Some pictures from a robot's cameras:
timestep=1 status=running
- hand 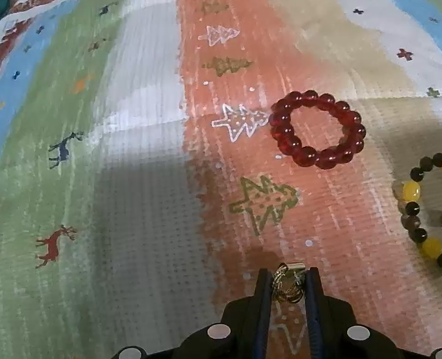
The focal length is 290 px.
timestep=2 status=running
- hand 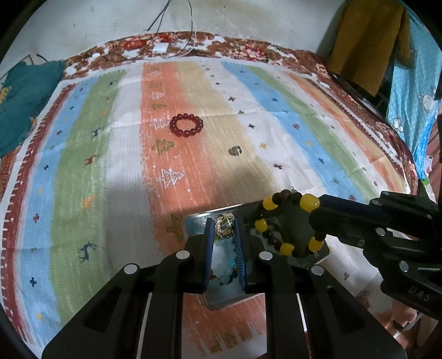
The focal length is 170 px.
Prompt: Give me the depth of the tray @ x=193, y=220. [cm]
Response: 15.5 cm

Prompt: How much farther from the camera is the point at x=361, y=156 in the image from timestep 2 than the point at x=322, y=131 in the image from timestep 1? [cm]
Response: 22.7 cm

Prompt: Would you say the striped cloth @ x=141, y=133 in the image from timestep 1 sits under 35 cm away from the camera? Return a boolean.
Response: True

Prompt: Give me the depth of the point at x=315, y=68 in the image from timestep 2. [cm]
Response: 83.8 cm

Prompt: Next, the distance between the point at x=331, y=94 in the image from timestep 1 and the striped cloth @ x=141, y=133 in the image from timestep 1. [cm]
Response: 15.3 cm

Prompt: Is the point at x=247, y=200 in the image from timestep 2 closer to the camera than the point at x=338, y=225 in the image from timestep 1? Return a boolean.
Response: False

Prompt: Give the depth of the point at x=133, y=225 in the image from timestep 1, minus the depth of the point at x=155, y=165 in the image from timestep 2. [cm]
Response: -8.8 cm

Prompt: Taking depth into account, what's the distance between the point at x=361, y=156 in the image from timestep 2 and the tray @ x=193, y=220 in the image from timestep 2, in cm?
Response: 56.8 cm

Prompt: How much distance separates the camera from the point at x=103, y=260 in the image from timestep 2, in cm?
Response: 15.6 cm

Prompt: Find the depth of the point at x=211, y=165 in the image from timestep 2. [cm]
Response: 27.9 cm

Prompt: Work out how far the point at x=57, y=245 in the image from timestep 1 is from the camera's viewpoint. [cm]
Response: 16.7 cm

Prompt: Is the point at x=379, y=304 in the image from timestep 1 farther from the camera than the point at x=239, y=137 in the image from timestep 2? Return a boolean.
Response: False

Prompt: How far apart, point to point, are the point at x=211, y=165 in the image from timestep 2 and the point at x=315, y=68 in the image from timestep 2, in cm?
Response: 113.0 cm

